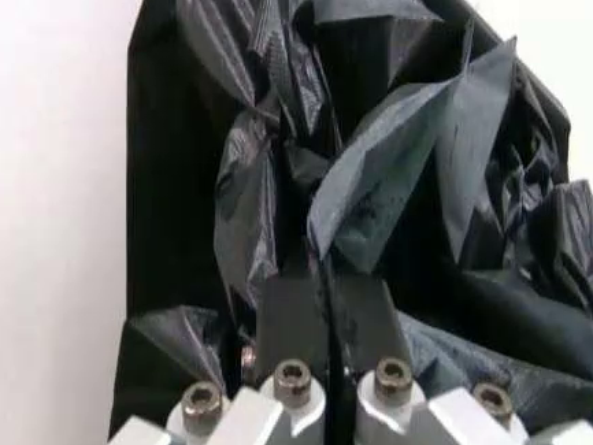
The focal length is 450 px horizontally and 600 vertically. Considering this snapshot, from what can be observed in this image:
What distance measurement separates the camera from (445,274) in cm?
20.0

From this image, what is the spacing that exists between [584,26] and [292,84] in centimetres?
35.6

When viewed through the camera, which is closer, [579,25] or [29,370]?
[29,370]

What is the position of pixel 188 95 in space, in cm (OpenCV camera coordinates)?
(-4.3, -3.7, 17.7)

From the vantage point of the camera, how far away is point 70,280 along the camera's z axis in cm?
26.4

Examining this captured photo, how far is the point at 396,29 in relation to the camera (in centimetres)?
16.4

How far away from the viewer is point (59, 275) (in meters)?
0.261

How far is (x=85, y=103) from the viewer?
0.846ft

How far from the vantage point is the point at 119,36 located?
0.262 meters

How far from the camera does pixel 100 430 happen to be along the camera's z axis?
0.280 m

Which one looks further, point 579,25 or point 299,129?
point 579,25

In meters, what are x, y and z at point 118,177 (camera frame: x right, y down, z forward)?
(-0.109, -0.021, 0.269)

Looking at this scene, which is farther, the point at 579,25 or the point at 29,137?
the point at 579,25

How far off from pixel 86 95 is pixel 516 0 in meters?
0.322

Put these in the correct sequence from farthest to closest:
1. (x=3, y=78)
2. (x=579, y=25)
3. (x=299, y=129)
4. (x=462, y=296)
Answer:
(x=579, y=25), (x=3, y=78), (x=462, y=296), (x=299, y=129)

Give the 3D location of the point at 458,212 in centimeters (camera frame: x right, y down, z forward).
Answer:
(7.1, -0.3, 19.9)

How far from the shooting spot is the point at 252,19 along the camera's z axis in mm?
166

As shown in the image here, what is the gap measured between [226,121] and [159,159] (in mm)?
37

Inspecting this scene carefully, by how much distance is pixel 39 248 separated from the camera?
256 mm

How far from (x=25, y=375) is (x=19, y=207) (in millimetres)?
77

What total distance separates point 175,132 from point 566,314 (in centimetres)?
17.4

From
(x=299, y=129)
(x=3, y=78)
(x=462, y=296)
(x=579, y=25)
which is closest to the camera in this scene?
(x=299, y=129)

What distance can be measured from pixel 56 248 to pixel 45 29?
0.093 meters
